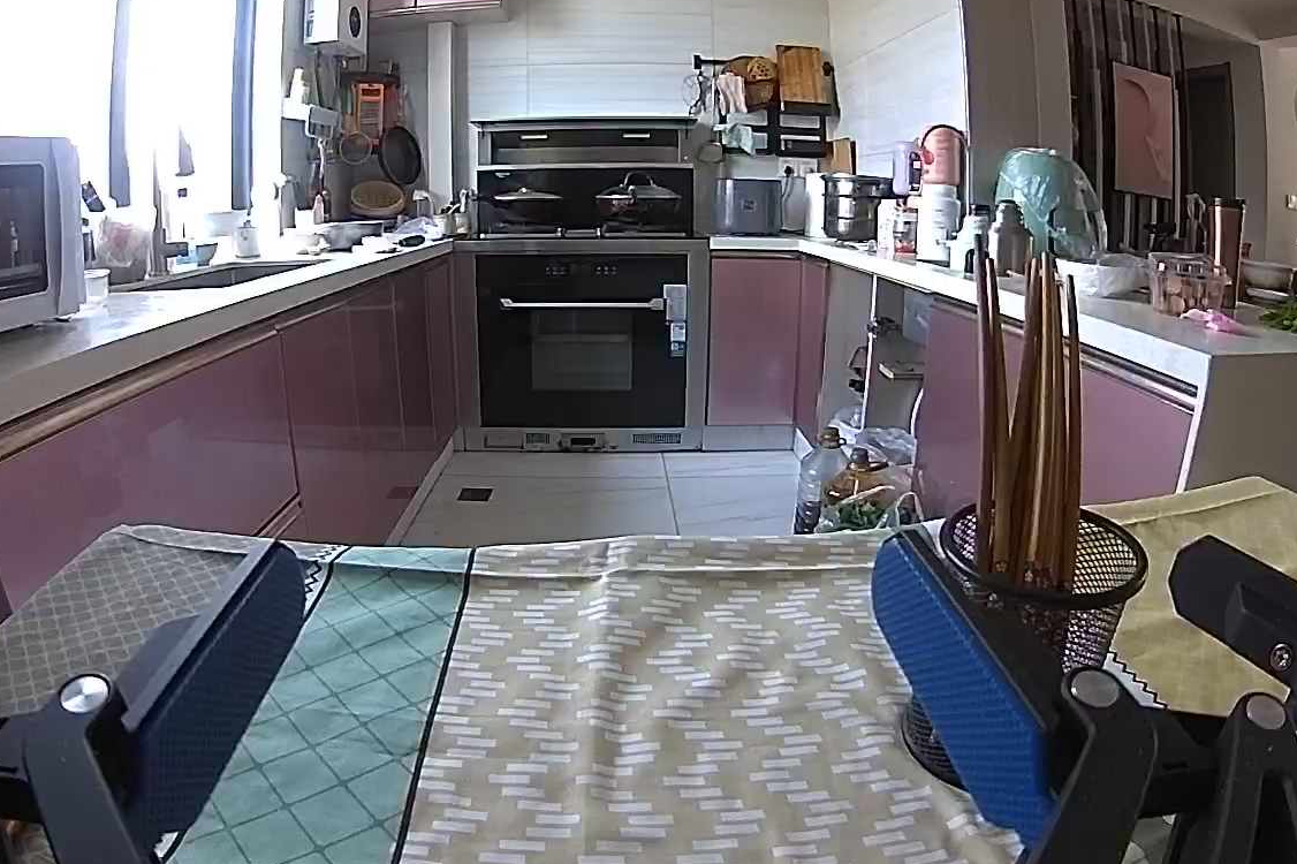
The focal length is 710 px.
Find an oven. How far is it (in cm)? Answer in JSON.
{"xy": [591, 331], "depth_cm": 255.3}
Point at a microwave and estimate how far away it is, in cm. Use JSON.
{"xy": [8, 196], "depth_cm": 65.6}
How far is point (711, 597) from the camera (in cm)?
38.0
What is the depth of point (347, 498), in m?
1.465
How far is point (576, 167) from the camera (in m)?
2.747
